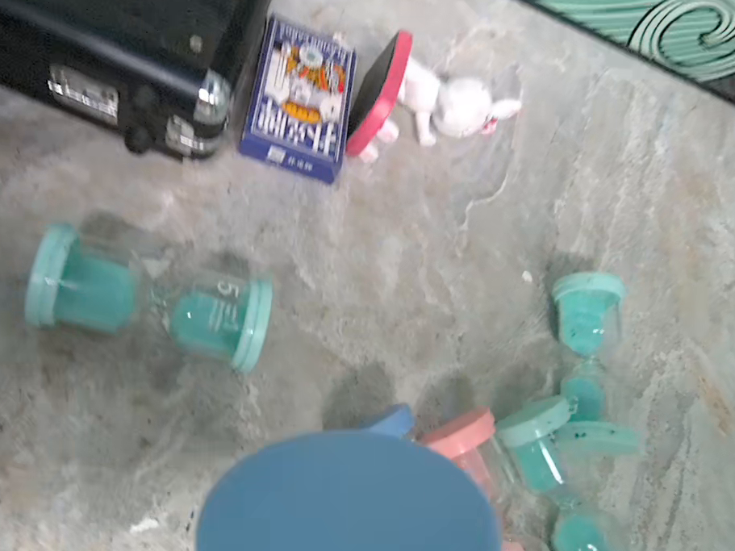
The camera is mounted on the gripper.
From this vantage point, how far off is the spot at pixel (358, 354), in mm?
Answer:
About 310 millimetres.
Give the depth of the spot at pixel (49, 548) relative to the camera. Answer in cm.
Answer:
About 22.1 centimetres.
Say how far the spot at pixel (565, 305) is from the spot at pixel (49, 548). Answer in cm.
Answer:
About 31.2 centimetres.
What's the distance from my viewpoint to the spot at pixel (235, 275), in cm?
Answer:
About 29.4 centimetres.
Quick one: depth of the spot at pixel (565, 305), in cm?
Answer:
About 36.5 centimetres.
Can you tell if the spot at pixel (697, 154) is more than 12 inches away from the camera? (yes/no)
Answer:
Yes.
